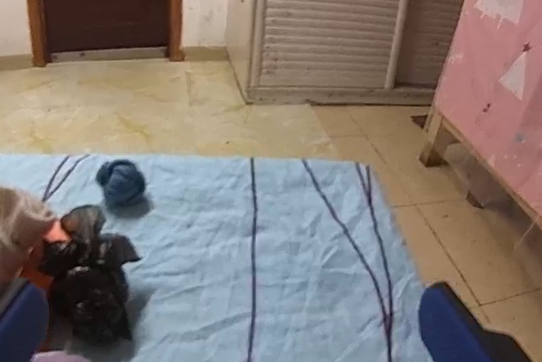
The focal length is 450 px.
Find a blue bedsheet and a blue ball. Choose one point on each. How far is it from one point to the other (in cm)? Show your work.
Blue bedsheet: at (278, 361), depth ≈ 22.8 cm
Blue ball: at (120, 181), depth ≈ 32.0 cm
Difference in the image plane ≈ 14.3 cm
Depth difference = 32.0 - 22.8 = 9.2 cm
Total distance = sqrt(difference in the image plane^2 + depth difference^2) = sqrt(14.3^2 + 9.2^2) = 17.0 cm
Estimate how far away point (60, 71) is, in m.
2.39
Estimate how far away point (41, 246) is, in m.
0.23
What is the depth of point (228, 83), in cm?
234.1
